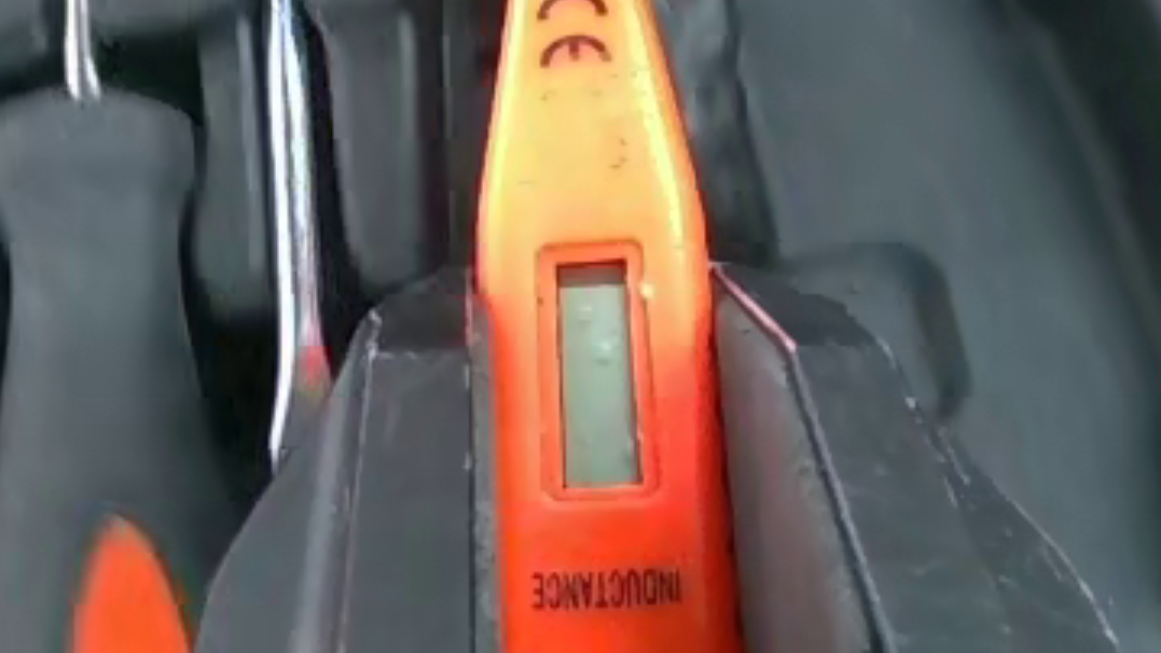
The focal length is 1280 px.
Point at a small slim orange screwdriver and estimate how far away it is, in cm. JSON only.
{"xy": [570, 114], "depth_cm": 9.4}
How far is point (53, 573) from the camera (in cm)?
11.2
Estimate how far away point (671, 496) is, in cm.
8.2
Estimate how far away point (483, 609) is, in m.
0.061
